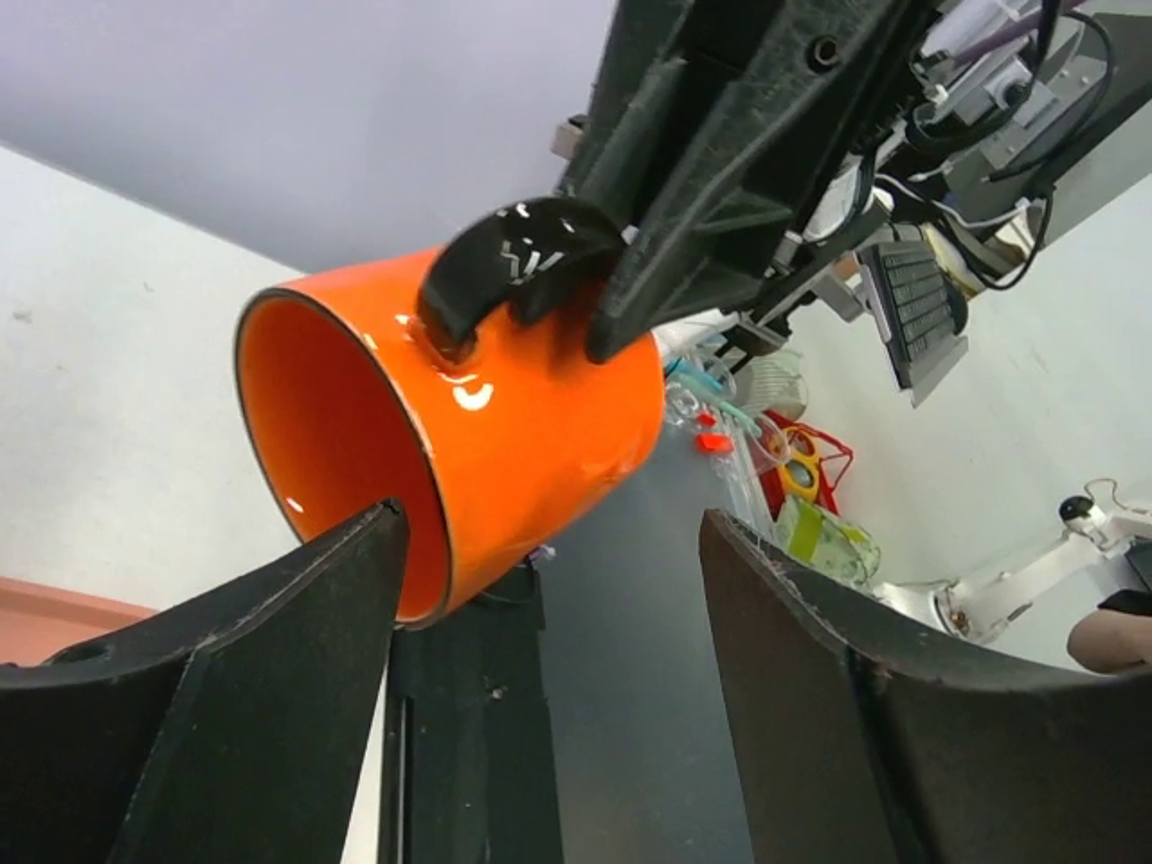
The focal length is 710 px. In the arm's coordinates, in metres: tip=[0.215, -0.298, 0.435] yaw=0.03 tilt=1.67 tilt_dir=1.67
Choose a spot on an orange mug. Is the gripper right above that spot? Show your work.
Orange mug: at (497, 432)
Where the gripper would land: (525, 542)
Offset right in the image ≈ -0.019 m
Offset up in the image ≈ 0.009 m
Image right, in the arm's axes = (cos(yaw), sin(yaw)) = (cos(0.03), sin(0.03)) = (1.000, 0.030)
Image up, in the arm's axes = (-sin(yaw), cos(yaw)) = (-0.030, 1.000)
Move = offset right * image right + offset up * image up = -0.019 * (1.000, 0.030) + 0.009 * (-0.030, 1.000) = (-0.019, 0.008) m
Goal = tip + move = (0.215, -0.298) + (-0.019, 0.008) = (0.196, -0.290) m
Distance to move = sqrt((-0.019)^2 + 0.008^2) = 0.021 m
Lined up (within 0.02 m)? 0.021 >= 0.02, so no
